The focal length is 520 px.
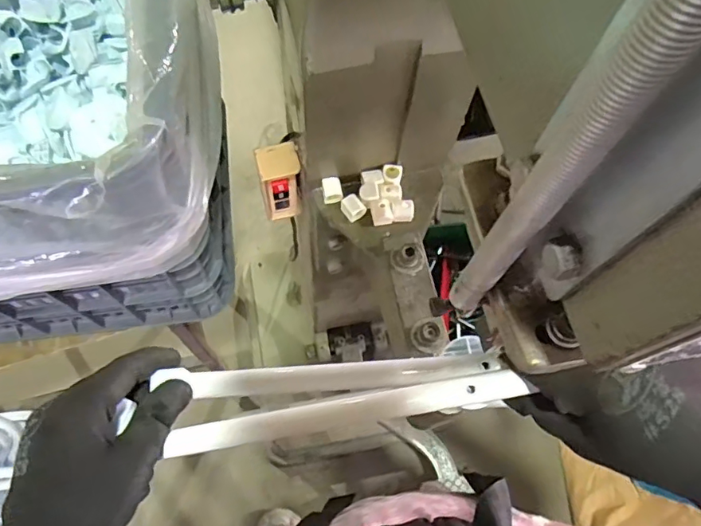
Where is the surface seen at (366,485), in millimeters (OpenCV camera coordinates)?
(39, 565, 1324)

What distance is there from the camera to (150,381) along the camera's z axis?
31.9cm

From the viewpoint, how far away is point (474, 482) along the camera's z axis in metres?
1.176

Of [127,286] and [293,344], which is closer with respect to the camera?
[127,286]

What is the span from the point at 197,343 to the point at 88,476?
706mm

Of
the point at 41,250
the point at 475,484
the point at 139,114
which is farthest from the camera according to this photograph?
the point at 475,484

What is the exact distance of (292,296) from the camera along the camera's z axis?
1383 millimetres

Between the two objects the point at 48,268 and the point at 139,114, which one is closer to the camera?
the point at 139,114

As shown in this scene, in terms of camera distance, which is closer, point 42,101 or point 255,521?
point 42,101

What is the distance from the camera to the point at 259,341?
1332 mm

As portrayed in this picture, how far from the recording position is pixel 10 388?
4.182 feet

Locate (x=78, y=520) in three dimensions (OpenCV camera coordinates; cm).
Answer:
(-13.8, 13.0, 25.4)

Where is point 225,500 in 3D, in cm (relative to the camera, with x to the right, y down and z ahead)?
(-30.8, 58.2, 125.6)

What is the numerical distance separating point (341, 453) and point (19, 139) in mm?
1040

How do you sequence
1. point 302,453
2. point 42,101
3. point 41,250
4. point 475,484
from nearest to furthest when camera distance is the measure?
point 41,250 → point 42,101 → point 475,484 → point 302,453

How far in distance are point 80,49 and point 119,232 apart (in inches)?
11.22

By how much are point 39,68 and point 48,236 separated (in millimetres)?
290

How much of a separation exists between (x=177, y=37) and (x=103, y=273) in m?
0.244

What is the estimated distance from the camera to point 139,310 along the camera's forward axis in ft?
2.296

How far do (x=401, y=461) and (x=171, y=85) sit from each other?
1.144m

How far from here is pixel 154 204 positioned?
1.432 feet

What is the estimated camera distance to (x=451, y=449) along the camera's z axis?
1196 millimetres

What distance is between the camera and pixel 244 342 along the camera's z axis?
1.452 meters
